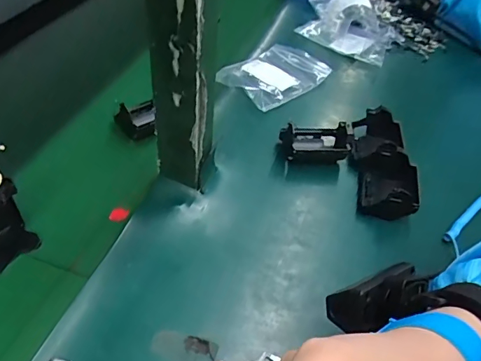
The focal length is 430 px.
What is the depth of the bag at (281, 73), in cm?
58.2
